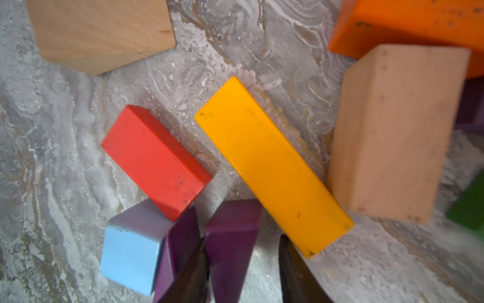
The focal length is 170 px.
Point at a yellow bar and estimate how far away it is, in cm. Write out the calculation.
Pixel: (269, 168)
Edges: (213, 95), (331, 242)
Span in pixels = √((331 - 213)² + (242 - 95)²) = 189 px
Real span ≈ 8.9 cm
Depth = focal length × real span / span in pixels = 170 × 8.9 / 189 = 8.0 cm
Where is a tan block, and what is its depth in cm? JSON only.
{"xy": [393, 131], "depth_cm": 6.2}
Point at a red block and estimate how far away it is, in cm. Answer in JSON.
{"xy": [154, 162], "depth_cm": 9.4}
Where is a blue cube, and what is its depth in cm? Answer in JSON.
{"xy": [131, 257], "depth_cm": 8.5}
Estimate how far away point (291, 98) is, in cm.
9.4
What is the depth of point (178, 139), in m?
0.107
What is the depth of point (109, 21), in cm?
9.2
